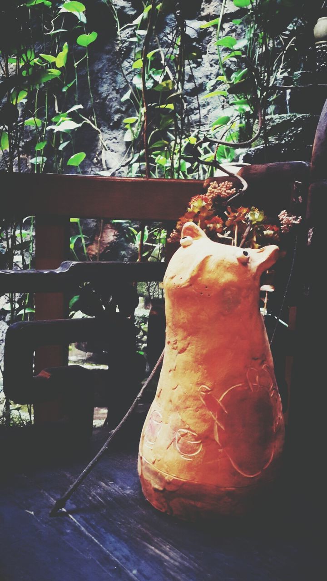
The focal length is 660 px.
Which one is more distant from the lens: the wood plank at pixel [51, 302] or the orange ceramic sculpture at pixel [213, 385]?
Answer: the wood plank
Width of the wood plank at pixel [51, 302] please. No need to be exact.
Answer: 52 millimeters
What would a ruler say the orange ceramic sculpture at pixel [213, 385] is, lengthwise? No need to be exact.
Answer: 324 millimeters
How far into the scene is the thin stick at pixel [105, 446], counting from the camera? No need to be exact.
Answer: 869 millimeters
